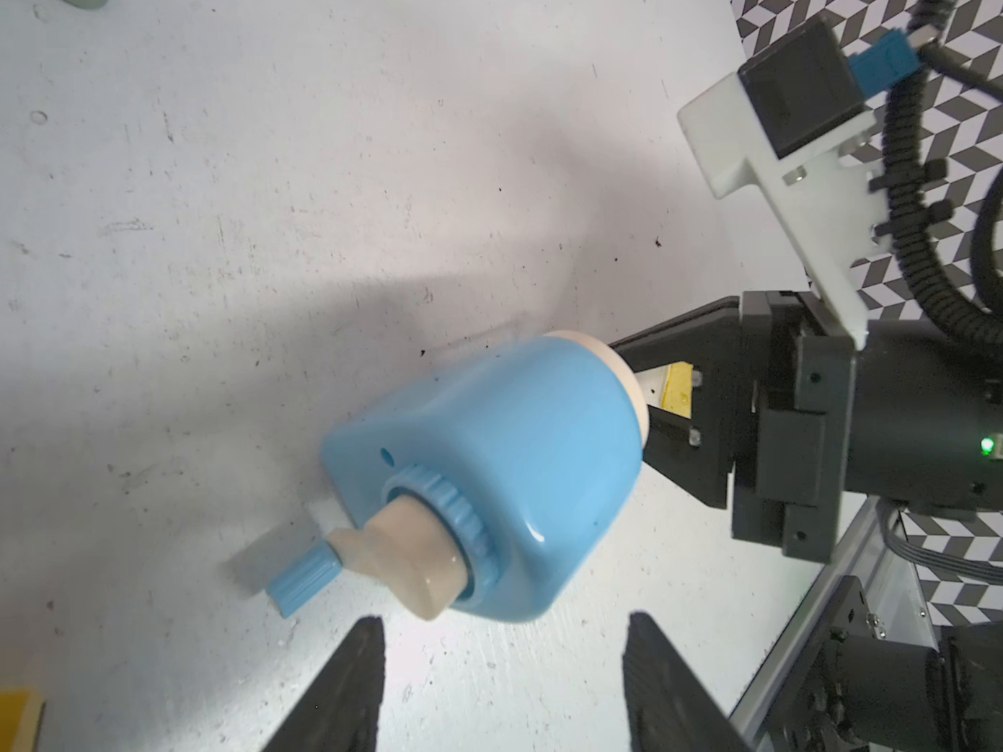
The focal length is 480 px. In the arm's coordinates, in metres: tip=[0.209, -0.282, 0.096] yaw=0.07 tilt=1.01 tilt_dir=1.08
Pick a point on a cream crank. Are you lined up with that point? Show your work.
Cream crank: at (407, 564)
Going straight down, the gripper lands at: (448, 619)
Offset right in the picture ≈ -0.012 m
Offset up in the picture ≈ 0.010 m
Picture right, in the arm's axes = (cos(yaw), sin(yaw)) = (cos(0.07), sin(0.07)) = (0.998, 0.070)
Picture up, in the arm's axes = (-sin(yaw), cos(yaw)) = (-0.070, 0.998)
Move = offset right × picture right + offset up × picture up = -0.012 × (0.998, 0.070) + 0.010 × (-0.070, 0.998) = (-0.013, 0.009) m
Target = tip + move = (0.209, -0.282) + (-0.013, 0.009) = (0.196, -0.273) m
Distance to move = √((-0.013)² + 0.009²) = 0.016 m
Lined up (within 0.02 m)? 0.016 < 0.02, so yes
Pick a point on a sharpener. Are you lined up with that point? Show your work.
Sharpener: at (495, 456)
Going straight down, the gripper lands at: (448, 619)
Offset right in the picture ≈ 0.000 m
Offset up in the picture ≈ 0.030 m
Picture right, in the arm's axes = (cos(yaw), sin(yaw)) = (cos(0.07), sin(0.07)) = (0.998, 0.070)
Picture up, in the arm's axes = (-sin(yaw), cos(yaw)) = (-0.070, 0.998)
Move = offset right × picture right + offset up × picture up = 0.000 × (0.998, 0.070) + 0.030 × (-0.070, 0.998) = (-0.002, 0.030) m
Target = tip + move = (0.209, -0.282) + (-0.002, 0.030) = (0.207, -0.252) m
Distance to move = √((-0.002)² + 0.030²) = 0.030 m
Lined up (within 0.02 m)? 0.030 ≥ 0.02, so no
